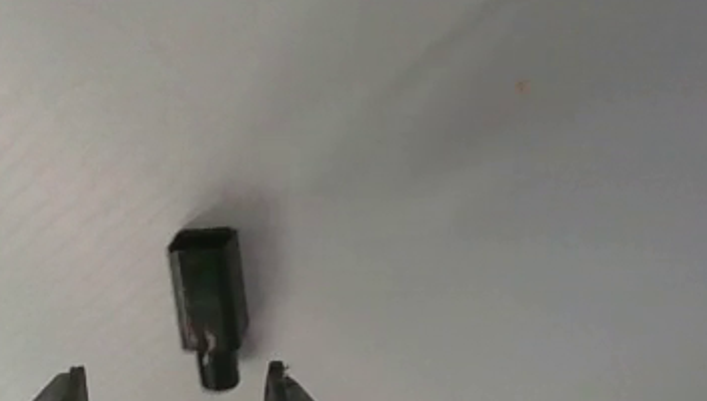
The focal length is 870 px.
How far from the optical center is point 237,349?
17.8 centimetres

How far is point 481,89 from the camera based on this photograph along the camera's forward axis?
16.7 centimetres

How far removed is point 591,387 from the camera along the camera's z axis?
0.185 m

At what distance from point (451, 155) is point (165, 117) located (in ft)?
0.183

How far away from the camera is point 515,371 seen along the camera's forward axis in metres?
0.185

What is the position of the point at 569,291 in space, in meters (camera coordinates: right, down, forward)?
(0.041, 0.018, 0.179)

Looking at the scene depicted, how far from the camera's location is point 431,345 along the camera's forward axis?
18.4cm

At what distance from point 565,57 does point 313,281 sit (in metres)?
0.063

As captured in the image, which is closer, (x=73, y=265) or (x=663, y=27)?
(x=663, y=27)

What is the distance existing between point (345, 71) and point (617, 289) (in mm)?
67

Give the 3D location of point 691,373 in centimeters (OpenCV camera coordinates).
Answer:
(6.6, 3.5, 18.3)

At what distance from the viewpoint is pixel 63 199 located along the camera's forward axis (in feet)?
0.583

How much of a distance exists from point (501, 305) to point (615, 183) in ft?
0.103

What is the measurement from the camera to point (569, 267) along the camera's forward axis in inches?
6.98

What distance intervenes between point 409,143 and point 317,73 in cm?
2.2

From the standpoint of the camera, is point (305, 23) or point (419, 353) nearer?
point (305, 23)

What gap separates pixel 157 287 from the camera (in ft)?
0.601

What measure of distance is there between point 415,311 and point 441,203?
2.4cm

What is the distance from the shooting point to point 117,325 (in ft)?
0.613

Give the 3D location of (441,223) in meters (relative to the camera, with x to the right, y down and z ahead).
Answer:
(0.016, 0.005, 0.175)
